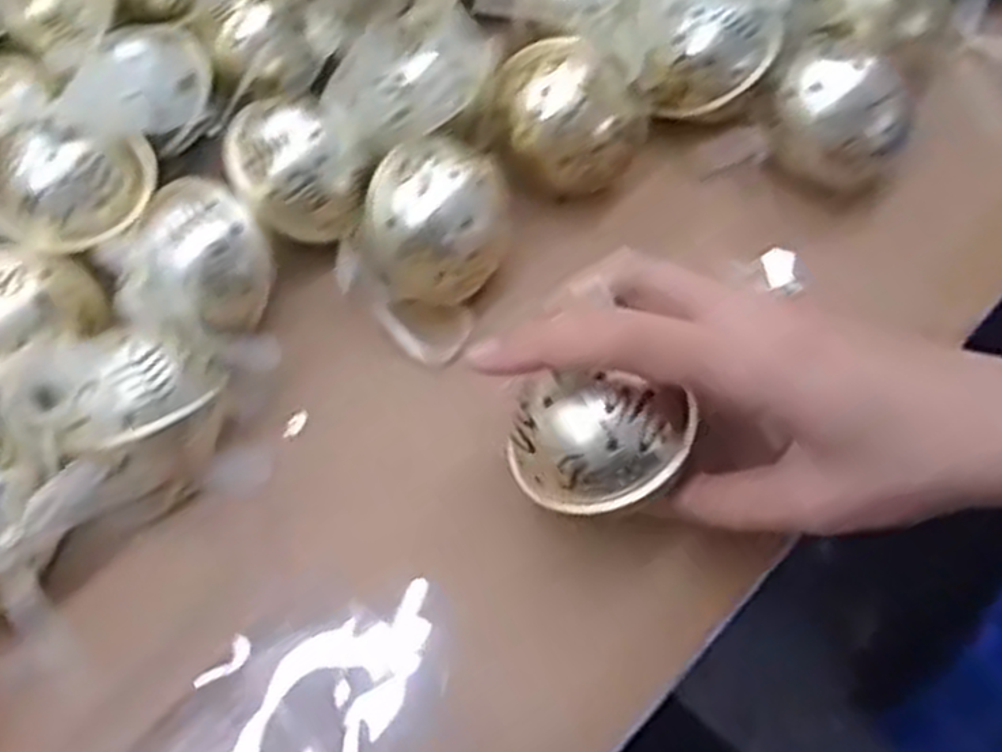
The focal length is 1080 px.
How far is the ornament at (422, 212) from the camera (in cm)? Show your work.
Opposite edges: (431, 136), (431, 307)
Actual size: about 6.3 cm
Apparent size = 307 - 136 = 171 px
Depth = focal length * actual size / apparent size = 1080 * 6.3 / 171 = 39.8 cm
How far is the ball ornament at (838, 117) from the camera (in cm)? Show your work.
Opposite edges: (843, 39), (843, 197)
Actual size: about 6.0 cm
Apparent size = 197 - 39 = 158 px
Depth = focal length * actual size / apparent size = 1080 * 6.0 / 158 = 41.0 cm
